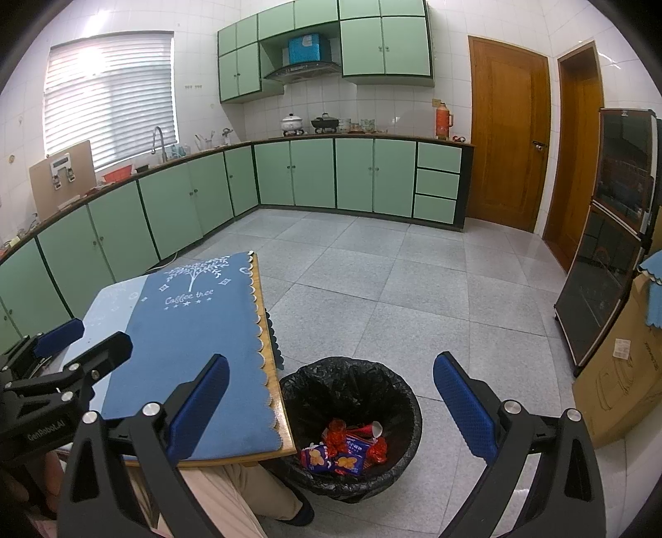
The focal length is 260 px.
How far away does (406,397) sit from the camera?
1.745 feet

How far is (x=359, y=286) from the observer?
142.8cm

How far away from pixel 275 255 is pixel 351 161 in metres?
1.100

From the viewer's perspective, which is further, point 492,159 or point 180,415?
point 492,159

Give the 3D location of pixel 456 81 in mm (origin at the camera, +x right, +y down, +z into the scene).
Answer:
(1224, -1966, 1669)

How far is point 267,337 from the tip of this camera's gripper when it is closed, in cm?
34.3

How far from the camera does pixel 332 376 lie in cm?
59.5

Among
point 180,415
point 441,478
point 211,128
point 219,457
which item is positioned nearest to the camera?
point 180,415

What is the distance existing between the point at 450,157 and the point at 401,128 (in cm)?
78.0

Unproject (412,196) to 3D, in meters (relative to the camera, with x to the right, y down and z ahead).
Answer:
(0.707, -0.743, 2.047)

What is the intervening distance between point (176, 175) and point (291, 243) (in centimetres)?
112.9

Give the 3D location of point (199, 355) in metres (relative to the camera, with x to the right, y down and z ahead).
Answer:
(-0.234, 0.130, 0.395)

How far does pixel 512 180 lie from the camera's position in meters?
1.977

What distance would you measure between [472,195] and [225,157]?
2522 mm

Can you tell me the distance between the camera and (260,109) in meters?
2.597

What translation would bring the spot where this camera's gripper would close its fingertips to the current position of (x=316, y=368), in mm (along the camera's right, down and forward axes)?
(-37, 178, 474)

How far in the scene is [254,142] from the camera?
2330 millimetres

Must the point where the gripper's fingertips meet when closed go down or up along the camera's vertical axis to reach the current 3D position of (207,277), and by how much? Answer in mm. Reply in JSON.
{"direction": "up", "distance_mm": 50}

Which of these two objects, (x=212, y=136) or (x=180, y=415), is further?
(x=212, y=136)

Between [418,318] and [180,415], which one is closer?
[180,415]

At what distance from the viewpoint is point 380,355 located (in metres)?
1.017

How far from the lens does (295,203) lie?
2570 mm

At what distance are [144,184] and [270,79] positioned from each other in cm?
175.5

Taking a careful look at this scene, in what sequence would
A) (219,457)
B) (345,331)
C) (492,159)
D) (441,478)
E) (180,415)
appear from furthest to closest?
(492,159), (345,331), (441,478), (219,457), (180,415)

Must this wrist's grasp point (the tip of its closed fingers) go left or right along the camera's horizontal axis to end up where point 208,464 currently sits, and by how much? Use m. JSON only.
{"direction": "left", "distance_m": 0.166}

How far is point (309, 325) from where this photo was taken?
119.2 cm

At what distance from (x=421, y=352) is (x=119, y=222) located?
2.021 m
